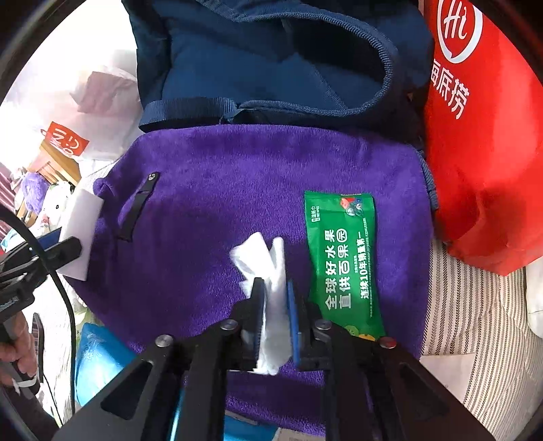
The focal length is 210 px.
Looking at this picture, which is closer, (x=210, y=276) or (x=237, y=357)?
(x=237, y=357)

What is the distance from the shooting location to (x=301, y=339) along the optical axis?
7.2cm

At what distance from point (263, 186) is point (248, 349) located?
139 mm

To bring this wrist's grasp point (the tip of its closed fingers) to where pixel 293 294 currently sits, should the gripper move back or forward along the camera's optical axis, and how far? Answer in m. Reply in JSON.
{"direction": "back", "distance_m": 0.026}

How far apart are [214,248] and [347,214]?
10.7cm

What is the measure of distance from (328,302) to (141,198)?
224 mm

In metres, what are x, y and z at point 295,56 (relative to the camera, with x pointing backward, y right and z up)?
(-0.162, 0.021, 0.184)

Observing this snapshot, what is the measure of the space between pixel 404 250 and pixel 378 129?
0.319ft

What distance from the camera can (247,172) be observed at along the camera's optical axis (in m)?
0.190

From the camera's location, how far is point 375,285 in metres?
0.124

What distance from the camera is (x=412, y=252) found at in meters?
0.110

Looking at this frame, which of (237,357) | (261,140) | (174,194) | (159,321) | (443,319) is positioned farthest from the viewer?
(174,194)

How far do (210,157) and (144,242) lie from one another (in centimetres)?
11.2

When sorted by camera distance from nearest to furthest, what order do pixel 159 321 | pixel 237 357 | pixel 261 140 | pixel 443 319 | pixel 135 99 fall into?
pixel 237 357, pixel 443 319, pixel 159 321, pixel 261 140, pixel 135 99

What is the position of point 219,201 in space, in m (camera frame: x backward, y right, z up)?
(-0.183, -0.051, 0.027)

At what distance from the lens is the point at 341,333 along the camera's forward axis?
7.1 cm

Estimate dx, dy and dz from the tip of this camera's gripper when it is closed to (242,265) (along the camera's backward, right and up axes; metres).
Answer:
(-0.011, -0.024, 0.013)

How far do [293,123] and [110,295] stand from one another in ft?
0.784

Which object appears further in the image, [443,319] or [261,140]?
[261,140]

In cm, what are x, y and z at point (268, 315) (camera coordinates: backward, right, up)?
(-11.1, -0.4, -4.7)

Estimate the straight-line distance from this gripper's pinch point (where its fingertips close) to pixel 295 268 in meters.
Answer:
0.022

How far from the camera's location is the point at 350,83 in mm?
136

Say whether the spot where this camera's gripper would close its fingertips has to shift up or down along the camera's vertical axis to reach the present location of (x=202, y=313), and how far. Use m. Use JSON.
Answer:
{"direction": "down", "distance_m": 0.025}

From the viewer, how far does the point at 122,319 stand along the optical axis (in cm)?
14.0

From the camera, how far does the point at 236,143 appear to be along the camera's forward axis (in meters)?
0.188

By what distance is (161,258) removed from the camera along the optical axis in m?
0.167

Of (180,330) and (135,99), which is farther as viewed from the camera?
(135,99)
